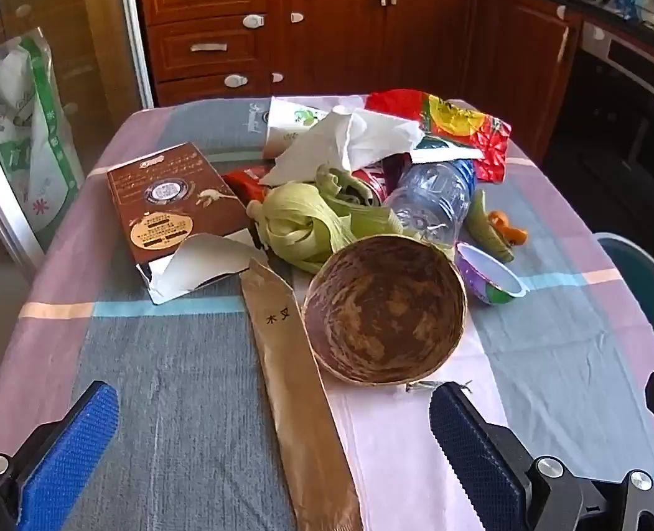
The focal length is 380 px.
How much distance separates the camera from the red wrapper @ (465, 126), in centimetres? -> Somewhere near 40.2cm.
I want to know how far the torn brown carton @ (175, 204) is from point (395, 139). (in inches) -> They're about 7.7in apart.
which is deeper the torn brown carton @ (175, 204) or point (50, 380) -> The torn brown carton @ (175, 204) is farther.
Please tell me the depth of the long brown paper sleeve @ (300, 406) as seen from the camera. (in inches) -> Looks like 8.4in.
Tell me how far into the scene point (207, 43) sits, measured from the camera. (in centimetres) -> I'd say 110.1cm.
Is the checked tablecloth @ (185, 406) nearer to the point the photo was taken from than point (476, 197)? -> Yes
